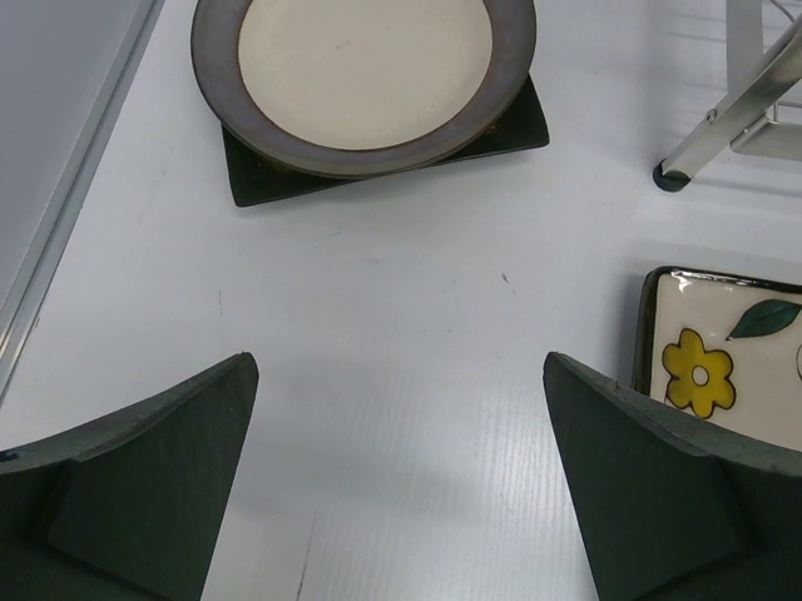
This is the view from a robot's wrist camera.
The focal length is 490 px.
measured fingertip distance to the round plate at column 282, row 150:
197 mm
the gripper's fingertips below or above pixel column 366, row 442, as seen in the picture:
above
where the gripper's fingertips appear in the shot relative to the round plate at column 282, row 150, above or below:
below
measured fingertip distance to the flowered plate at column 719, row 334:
227 mm
